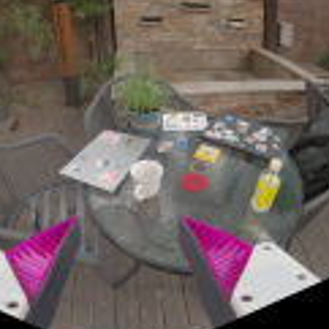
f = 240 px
If I'm looking through this camera, how far away is the potted plant near 142,99 (metres)? Just the number.
0.91
Is the stone fireplace wall near 186,9 nearer to the camera than the yellow container near 267,191, or the other way round?
yellow container
I need the actual distance from the yellow container near 267,191 to the spot at 210,50, not the on-screen one. Report lengths in metres. Just the number.
3.49
Give me the direct distance from the stone fireplace wall near 186,9 to the potted plant near 142,99. Report lengths in metres. Just the number.
2.98
Are the camera and the spot at 284,218 separated by more than 0.85 m? True or false?
false
